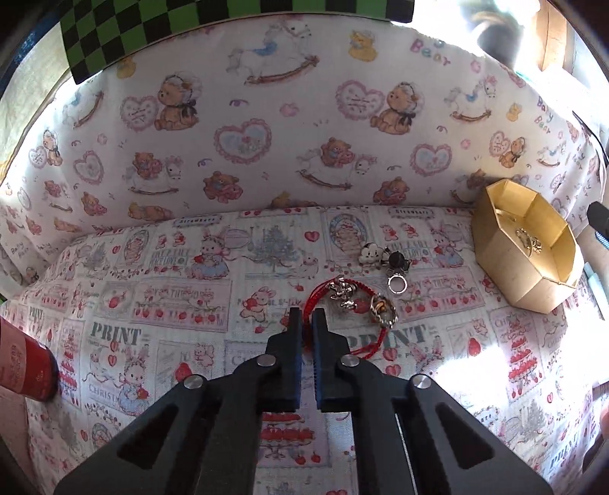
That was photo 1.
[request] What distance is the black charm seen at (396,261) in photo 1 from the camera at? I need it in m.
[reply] Approx. 0.141m.
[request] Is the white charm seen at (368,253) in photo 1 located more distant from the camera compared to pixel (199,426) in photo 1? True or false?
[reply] True.
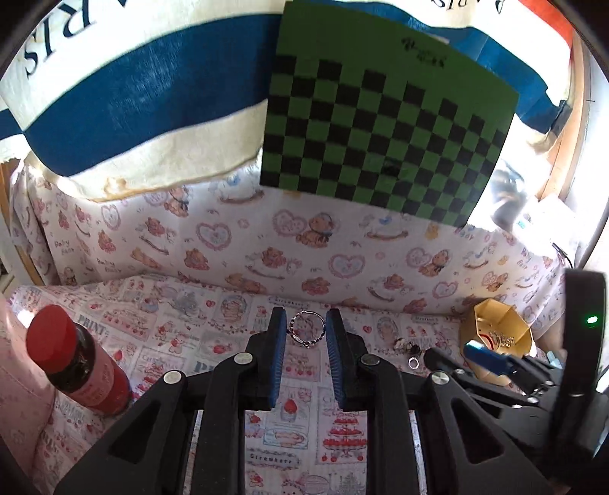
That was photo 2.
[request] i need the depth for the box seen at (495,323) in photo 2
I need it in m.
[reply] Approx. 0.259m.
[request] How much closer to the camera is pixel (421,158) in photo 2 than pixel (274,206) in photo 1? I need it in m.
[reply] 0.046m.
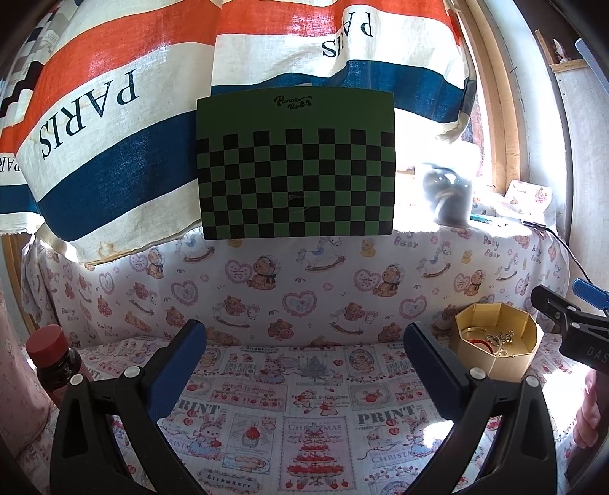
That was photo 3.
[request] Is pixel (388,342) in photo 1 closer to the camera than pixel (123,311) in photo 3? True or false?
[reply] True.
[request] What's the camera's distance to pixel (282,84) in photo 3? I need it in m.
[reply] Approx. 0.230m.
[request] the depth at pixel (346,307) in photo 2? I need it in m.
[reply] Approx. 0.259m.
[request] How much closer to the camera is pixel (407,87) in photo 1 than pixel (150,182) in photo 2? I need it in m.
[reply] 0.036m.
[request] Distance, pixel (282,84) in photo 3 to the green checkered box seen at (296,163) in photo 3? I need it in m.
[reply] Approx. 0.145m.
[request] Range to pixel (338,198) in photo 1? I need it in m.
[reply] Approx. 0.176m.
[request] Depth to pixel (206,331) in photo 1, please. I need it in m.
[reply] Approx. 0.122m.
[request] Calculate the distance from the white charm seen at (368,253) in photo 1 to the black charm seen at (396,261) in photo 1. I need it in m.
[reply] Approx. 0.019m.
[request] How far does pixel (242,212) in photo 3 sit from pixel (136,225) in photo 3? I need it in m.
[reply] Approx. 0.106m.
